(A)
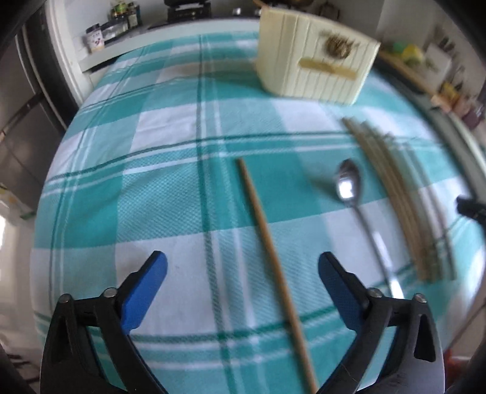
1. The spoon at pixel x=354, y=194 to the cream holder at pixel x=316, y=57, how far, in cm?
about 17.8 cm
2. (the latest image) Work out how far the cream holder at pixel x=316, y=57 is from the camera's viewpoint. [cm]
about 17.4 cm
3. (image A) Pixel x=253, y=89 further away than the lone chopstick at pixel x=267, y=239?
yes
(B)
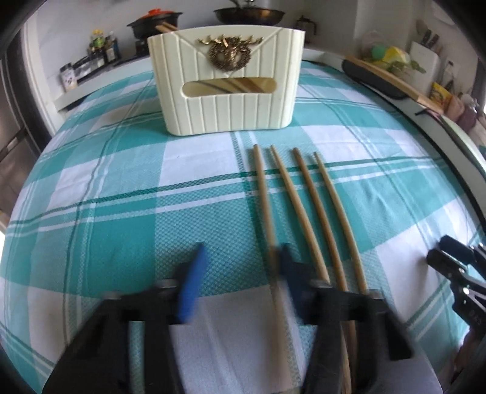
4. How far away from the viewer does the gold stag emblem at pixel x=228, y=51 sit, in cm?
about 13.2 cm
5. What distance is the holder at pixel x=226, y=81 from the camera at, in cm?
about 16.2 cm
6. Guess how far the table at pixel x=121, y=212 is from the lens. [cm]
about 14.5 cm
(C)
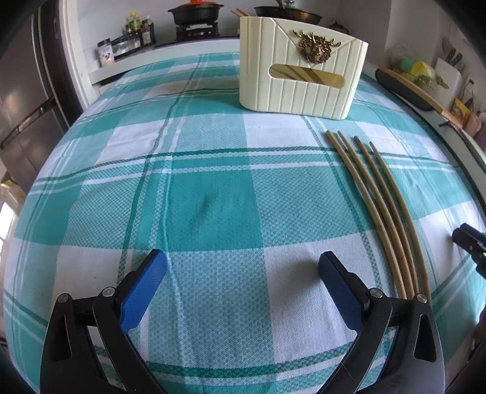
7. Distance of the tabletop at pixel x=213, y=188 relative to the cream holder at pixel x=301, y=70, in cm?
about 17.2 cm
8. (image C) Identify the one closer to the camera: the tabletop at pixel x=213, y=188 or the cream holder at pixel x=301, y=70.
the tabletop
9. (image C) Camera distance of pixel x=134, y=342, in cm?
about 7.6 cm
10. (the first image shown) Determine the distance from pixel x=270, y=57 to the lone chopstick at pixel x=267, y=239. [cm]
about 22.7 cm
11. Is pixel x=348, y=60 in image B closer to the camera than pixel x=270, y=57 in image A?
no
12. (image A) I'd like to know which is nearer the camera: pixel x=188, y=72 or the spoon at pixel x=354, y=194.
the spoon at pixel x=354, y=194
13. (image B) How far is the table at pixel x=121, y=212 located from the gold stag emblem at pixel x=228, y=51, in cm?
about 17.7 cm
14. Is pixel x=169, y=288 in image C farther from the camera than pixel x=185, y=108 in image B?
no
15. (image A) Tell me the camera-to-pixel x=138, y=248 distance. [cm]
about 13.1 cm
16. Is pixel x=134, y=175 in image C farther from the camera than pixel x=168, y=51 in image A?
no
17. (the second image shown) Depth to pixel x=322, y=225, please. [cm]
about 13.7 cm
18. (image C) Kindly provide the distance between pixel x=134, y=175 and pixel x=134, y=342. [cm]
about 14.0 cm
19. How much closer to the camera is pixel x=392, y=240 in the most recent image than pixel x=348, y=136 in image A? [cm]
8.7 cm
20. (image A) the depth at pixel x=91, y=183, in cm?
about 15.6 cm
